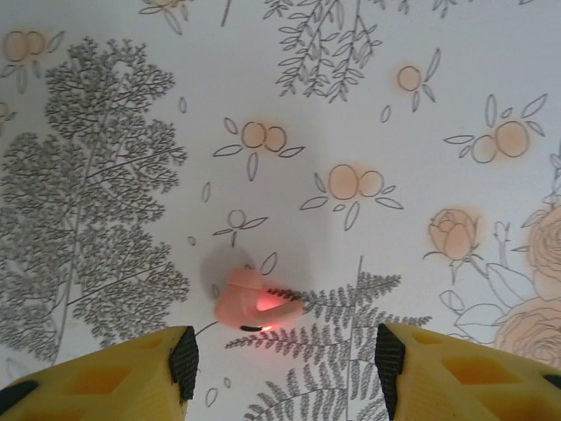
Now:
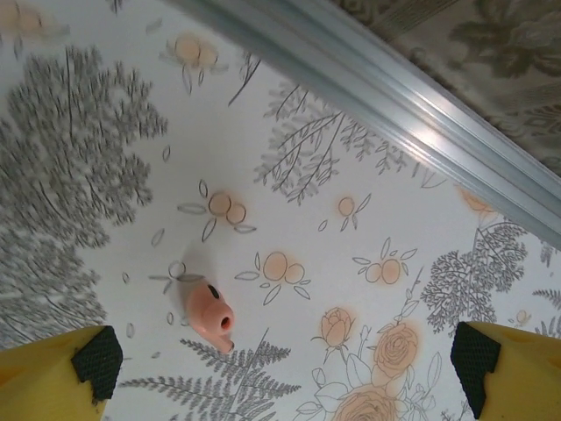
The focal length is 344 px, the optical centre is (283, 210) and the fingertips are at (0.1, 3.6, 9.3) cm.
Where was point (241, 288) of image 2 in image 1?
[312, 219]
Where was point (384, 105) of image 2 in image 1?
out of view
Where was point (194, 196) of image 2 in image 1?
[225, 137]
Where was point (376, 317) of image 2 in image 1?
[512, 206]
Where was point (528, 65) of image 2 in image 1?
out of view
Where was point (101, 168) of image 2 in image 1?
[133, 144]
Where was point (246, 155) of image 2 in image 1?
[262, 71]
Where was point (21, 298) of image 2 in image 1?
[117, 282]
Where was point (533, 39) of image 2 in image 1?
out of view
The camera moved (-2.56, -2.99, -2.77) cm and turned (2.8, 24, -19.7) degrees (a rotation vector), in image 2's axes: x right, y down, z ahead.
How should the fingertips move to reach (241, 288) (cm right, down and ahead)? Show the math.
Match in image 1: (312, 219)
Lens distortion: small
Corrected for the turn = (312, 219) rotated by (-2.8, -24, 19.7) degrees = (158, 221)
Parallax in x = 158 - 241 = -83 px
Pixels from centre = 158 - 283 = -125 px
Depth = (focal length * move right - pixels from centre * move ahead) / parallax = (344 * (-2.56) - (-125) * (-2.77)) / (-83) = (-880.64 - 346.25) / (-83) = -1226.89 / (-83) = 14.8 cm
Right of the camera = (x - centre x) * depth / focal length = (241 - 283) * 14.8 / 344 = -1.8 cm
Down from the camera = (y - centre y) * depth / focal length = (288 - 210) * 14.8 / 344 = 3.4 cm
Offset = (right, down, depth) - fingertips = (-1.8, 3.4, 14.8) - (0.1, 3.6, 9.3) = (-1.9, -0.2, 5.5) cm
Would closing now pinch that exact spot? no
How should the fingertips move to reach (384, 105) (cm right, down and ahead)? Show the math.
Match in image 1: out of view, so can't triangulate
Estimated depth ≈ 16.6 cm
Right of the camera = (x - centre x) * depth / focal length = (384 - 283) * 16.6 / 344 = 4.9 cm
Down from the camera = (y - centre y) * depth / focal length = (105 - 210) * 16.6 / 344 = -5.1 cm
Offset = (right, down, depth) - fingertips = (4.9, -5.1, 16.6) - (0.1, 3.6, 9.3) = (4.8, -8.7, 7.3) cm
Would closing now pinch that exact spot? no
